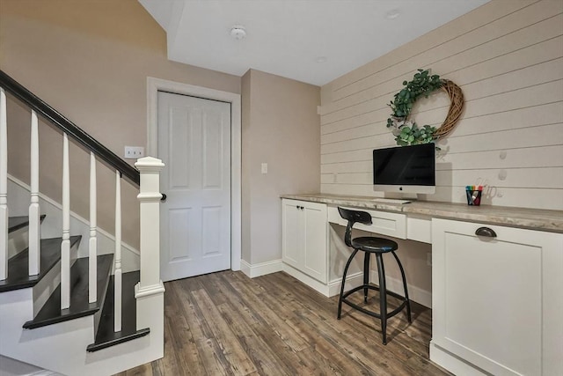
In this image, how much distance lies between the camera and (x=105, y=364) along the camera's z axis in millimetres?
1362

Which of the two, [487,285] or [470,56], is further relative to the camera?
[470,56]

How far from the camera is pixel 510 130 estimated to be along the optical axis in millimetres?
1648

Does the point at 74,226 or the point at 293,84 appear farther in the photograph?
the point at 293,84

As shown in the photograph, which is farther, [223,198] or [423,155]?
[223,198]

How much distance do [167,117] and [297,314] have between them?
7.53 ft

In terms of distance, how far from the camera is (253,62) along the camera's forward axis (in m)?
2.61

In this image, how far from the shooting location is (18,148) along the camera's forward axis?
6.45ft

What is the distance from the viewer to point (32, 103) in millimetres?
1254

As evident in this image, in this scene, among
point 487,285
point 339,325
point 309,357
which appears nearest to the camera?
point 487,285

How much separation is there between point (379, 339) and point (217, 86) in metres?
2.83

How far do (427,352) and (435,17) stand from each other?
2.40 meters

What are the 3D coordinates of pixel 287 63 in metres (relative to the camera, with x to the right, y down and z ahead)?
(0.06, -1.34, 2.64)

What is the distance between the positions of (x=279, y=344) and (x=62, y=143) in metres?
2.41

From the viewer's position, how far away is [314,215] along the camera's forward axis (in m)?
2.38

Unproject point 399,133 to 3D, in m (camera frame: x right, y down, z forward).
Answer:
(1.11, -0.51, 2.29)

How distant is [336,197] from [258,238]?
1025mm

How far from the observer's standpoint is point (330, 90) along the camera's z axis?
10.2ft

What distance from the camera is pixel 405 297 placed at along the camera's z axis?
73.5 inches

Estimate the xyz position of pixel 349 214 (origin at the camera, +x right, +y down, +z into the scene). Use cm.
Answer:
(53, 20, 189)

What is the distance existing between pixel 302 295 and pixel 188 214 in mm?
1472

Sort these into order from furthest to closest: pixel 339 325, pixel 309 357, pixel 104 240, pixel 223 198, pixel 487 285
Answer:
pixel 223 198 > pixel 104 240 > pixel 339 325 > pixel 309 357 > pixel 487 285

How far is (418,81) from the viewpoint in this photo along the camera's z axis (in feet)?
6.86
